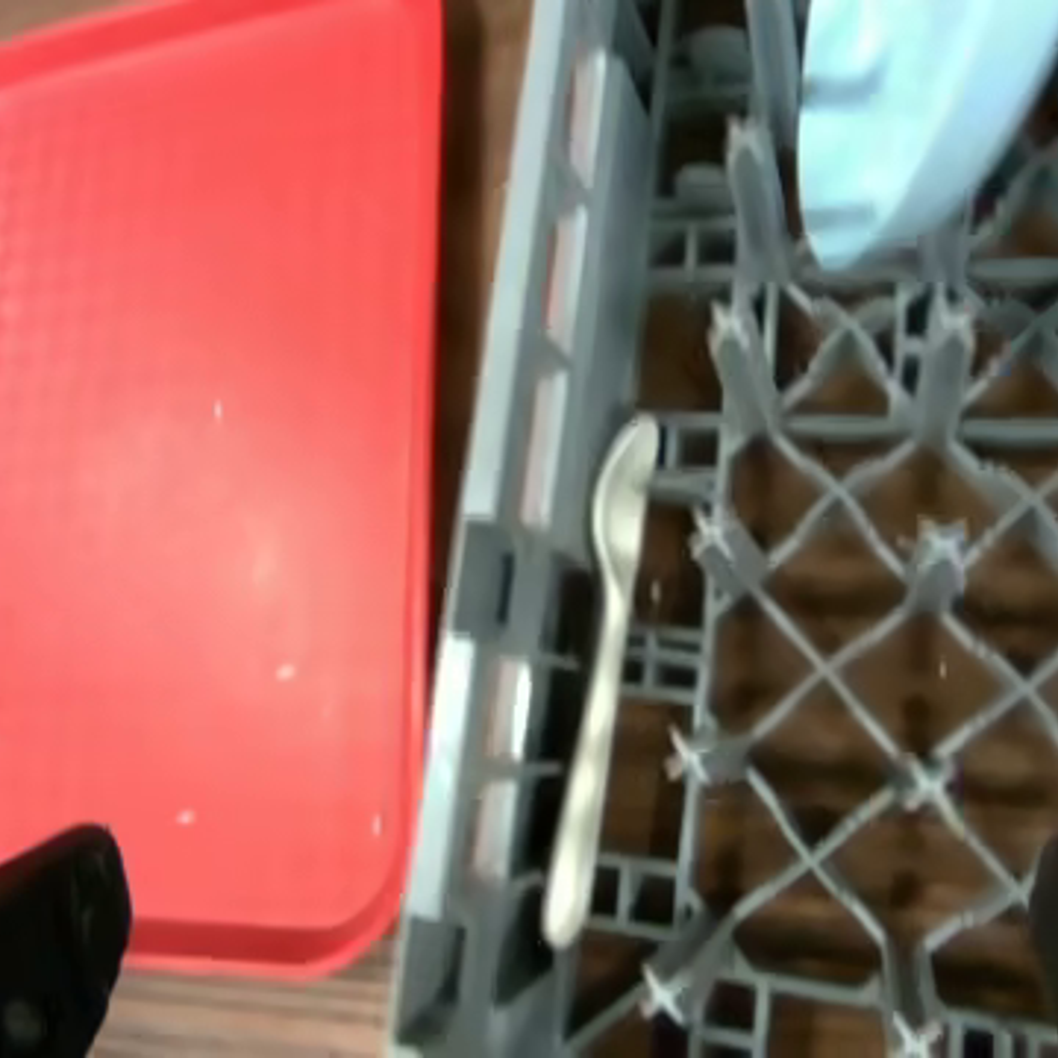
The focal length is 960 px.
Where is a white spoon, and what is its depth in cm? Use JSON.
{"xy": [618, 518], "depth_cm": 29.6}
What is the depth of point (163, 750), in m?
0.365
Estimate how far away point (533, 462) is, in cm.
27.0
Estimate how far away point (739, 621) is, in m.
0.308
